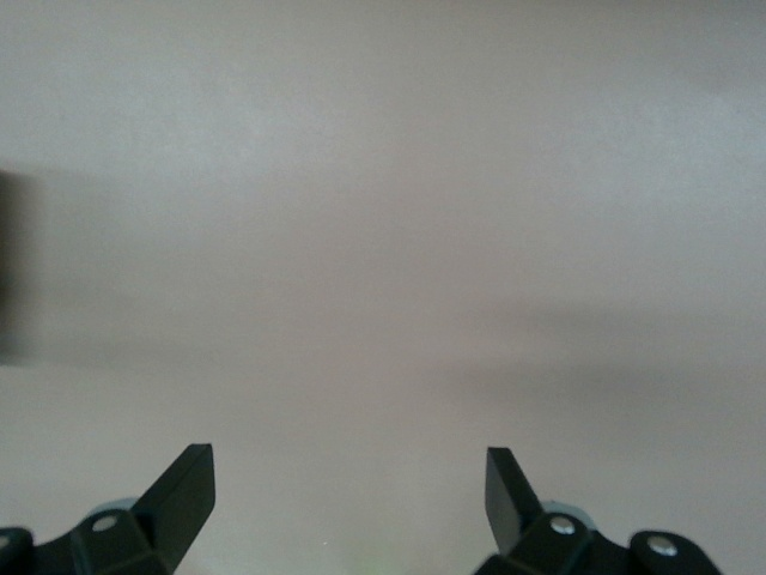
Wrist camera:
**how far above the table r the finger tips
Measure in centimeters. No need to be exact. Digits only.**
41

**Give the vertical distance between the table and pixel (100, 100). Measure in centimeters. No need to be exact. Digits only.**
0

